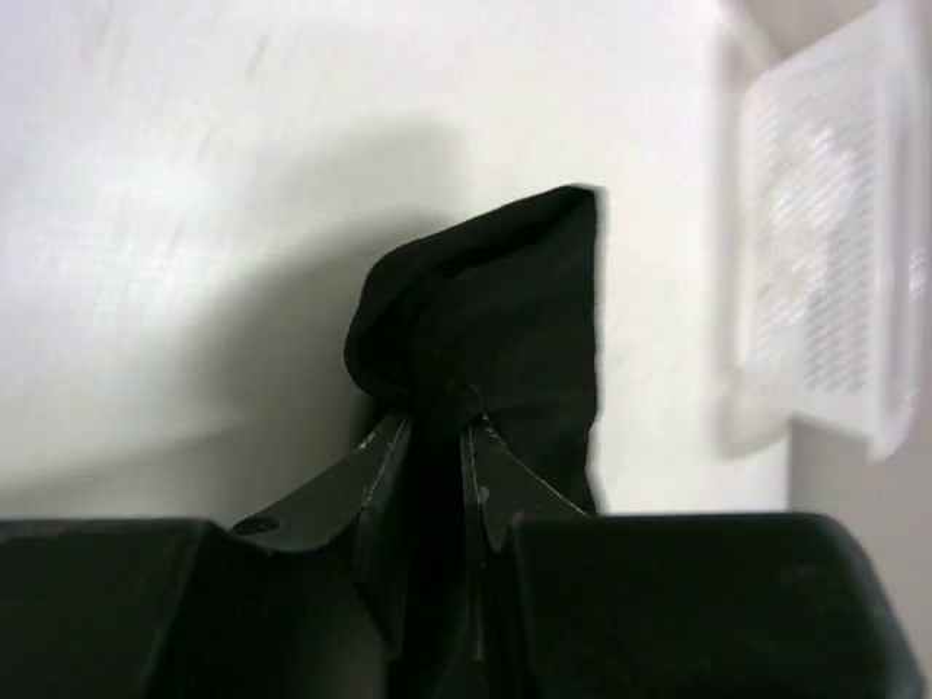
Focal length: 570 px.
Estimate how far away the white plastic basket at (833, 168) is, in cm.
43.4
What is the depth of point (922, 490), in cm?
59.5
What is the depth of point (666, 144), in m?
0.383
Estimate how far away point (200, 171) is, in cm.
15.9
